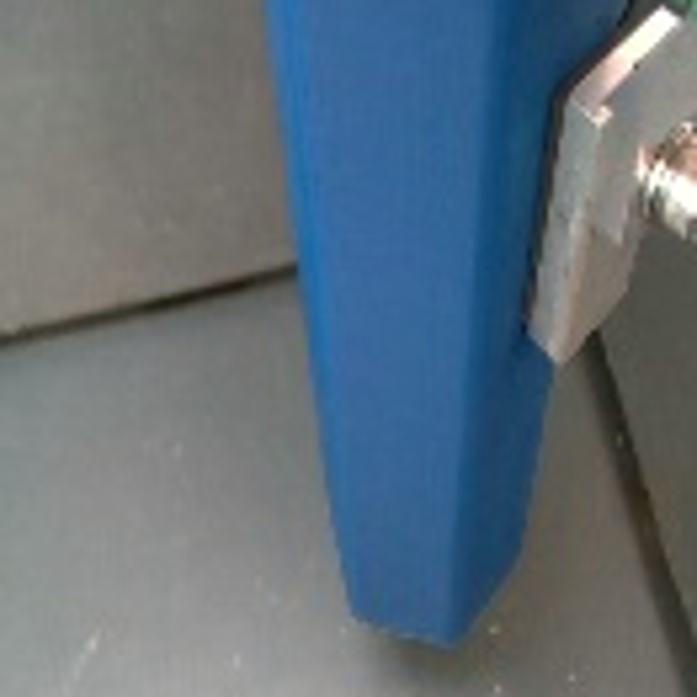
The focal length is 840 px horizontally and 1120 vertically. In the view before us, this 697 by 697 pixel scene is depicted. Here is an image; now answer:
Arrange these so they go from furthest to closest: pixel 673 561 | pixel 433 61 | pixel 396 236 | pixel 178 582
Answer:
pixel 178 582, pixel 673 561, pixel 396 236, pixel 433 61

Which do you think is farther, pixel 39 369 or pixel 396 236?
pixel 39 369

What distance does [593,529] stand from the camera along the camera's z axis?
0.256m

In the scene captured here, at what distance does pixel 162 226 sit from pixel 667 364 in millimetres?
172

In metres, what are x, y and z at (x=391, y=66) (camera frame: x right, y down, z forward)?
(0.005, -0.026, 0.105)

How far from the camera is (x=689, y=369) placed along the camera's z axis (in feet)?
0.803

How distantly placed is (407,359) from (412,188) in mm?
29

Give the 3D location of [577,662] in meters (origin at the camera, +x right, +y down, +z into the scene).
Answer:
(0.067, 0.069, 0.239)

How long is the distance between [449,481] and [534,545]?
4.31 inches

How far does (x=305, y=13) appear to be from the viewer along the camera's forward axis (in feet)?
0.341

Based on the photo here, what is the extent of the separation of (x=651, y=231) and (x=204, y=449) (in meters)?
0.156

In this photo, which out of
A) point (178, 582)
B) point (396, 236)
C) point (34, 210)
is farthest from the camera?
point (34, 210)

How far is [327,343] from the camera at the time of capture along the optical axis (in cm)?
14.4

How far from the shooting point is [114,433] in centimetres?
28.5

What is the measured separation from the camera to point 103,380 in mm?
295

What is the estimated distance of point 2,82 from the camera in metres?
0.281

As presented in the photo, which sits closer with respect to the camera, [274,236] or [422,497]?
[422,497]

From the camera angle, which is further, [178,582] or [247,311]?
[247,311]

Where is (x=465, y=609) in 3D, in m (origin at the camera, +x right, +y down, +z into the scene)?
(0.027, 0.046, 0.192)

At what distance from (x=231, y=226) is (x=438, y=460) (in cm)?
16.0

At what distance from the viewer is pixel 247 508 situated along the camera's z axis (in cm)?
26.9

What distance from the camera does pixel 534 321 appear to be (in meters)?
0.136
